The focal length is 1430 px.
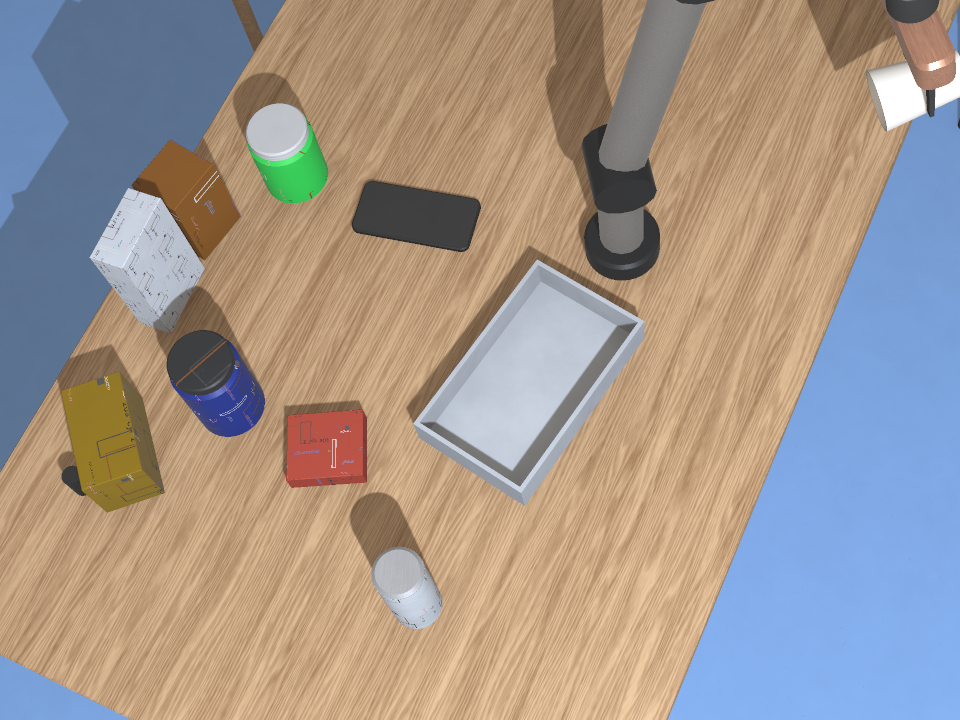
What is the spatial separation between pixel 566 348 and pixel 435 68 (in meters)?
0.422

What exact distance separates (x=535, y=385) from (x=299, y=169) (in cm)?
37.6

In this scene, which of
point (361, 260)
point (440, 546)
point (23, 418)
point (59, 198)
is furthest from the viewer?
point (59, 198)

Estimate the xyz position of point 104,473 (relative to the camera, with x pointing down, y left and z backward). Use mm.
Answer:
(122, 402, -1535)

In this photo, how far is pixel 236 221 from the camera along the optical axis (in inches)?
68.29

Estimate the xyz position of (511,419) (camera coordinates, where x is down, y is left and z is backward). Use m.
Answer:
(0.066, -0.035, -1.590)

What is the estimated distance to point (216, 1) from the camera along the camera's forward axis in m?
2.978

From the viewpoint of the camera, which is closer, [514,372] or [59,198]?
[514,372]

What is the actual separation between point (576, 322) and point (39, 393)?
4.556 feet

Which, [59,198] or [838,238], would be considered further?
[59,198]

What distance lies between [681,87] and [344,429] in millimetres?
589

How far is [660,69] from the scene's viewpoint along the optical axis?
130.8 cm

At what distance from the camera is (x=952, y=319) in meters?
2.511

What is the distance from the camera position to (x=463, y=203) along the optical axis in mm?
1701

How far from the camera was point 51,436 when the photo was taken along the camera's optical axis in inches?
64.92

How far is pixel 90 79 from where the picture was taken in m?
2.934

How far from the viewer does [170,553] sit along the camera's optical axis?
157.5 cm

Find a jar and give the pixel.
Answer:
[215, 383]
